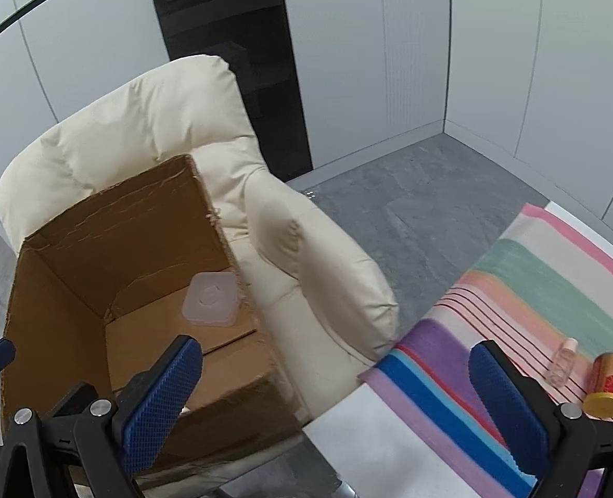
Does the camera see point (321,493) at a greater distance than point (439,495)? Yes.
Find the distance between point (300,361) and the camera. Around 40.6 cm.
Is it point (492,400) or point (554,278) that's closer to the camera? Point (492,400).
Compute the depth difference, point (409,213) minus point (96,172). Around 65.4 cm.
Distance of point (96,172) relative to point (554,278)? Around 75.1 cm.
